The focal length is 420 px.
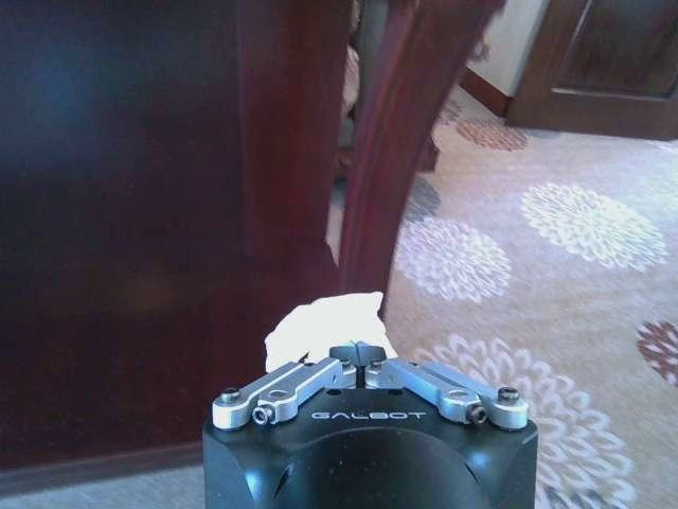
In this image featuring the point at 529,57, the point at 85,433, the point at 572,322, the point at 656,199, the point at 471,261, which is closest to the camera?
the point at 85,433

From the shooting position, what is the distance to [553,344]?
93.8cm

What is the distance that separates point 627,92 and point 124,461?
2.169m

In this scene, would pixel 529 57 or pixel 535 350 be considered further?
pixel 529 57

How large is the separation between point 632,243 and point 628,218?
0.474ft

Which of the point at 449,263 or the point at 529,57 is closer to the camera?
the point at 449,263

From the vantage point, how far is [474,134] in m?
1.756

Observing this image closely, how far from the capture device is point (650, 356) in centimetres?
93.1

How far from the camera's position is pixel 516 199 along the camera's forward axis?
138.1 cm

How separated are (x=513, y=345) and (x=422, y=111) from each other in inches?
28.06

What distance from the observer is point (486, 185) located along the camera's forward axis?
1.439 meters

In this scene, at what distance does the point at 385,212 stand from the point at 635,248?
112.5 cm

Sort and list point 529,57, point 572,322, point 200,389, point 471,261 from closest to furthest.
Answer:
point 200,389 < point 572,322 < point 471,261 < point 529,57

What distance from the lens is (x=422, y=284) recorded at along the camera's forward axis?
1046 mm

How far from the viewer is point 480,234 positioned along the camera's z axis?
4.004ft

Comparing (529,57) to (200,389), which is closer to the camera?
(200,389)

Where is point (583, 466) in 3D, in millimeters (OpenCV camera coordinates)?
(447, 376, 737)

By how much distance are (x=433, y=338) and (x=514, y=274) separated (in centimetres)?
34.3

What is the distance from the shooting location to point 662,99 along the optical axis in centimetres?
175.9

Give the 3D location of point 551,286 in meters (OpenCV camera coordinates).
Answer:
(0.567, 0.079, 1.078)

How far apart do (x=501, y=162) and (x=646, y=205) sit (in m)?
0.505

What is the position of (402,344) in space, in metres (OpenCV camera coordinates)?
(0.148, 0.190, 0.904)

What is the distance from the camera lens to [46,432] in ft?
1.875
